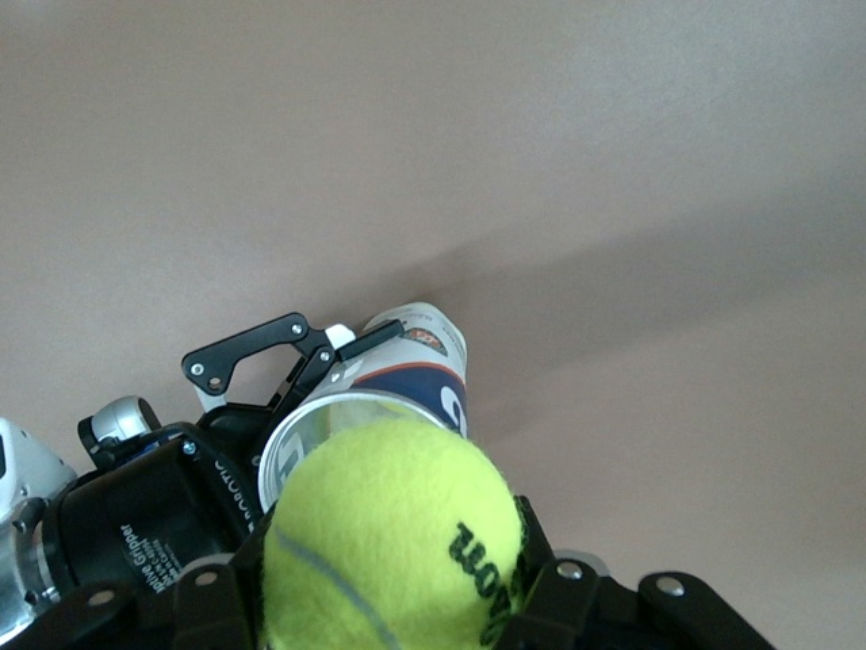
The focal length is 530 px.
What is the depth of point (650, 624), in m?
0.10
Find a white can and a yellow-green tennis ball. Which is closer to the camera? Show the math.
White can: pixel (410, 378), depth ≈ 21.1 cm
Yellow-green tennis ball: pixel (393, 542), depth ≈ 11.0 cm
Compare the depths: 11.0 < 21.1
Closer: yellow-green tennis ball
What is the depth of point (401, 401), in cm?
19.2
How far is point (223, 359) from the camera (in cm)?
24.3
